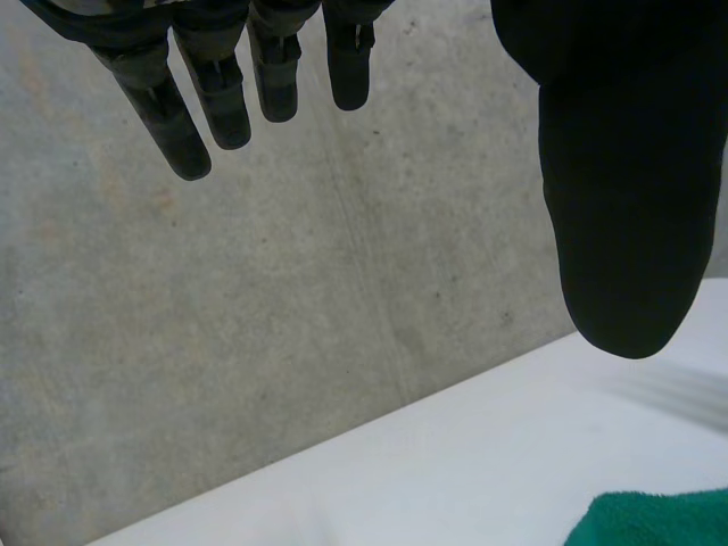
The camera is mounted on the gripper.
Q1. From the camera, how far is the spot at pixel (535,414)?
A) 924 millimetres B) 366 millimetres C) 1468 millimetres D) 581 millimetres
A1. D

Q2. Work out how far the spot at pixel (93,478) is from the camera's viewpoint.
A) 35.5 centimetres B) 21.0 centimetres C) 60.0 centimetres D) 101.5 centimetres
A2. C

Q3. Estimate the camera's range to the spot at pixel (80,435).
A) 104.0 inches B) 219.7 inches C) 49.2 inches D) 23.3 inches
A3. D

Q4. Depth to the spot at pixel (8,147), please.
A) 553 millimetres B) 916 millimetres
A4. A

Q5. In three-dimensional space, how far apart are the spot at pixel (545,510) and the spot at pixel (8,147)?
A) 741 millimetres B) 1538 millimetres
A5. A

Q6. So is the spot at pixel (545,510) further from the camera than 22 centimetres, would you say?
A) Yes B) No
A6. A

